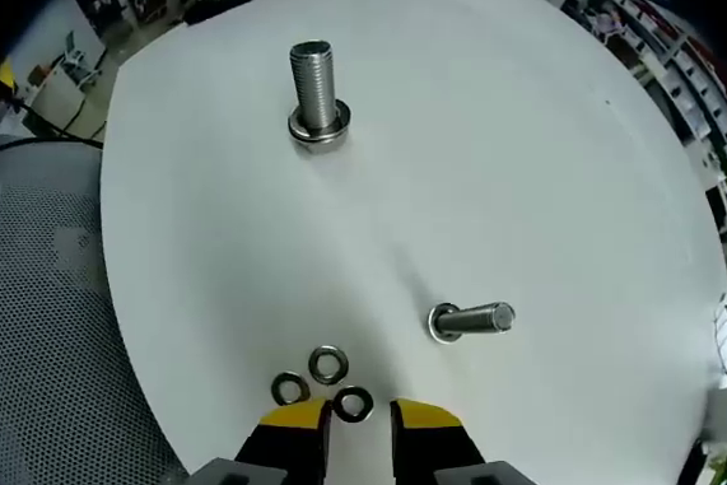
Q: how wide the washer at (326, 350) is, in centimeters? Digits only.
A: 1.9
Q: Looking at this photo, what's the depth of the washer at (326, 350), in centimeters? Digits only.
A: 12.8
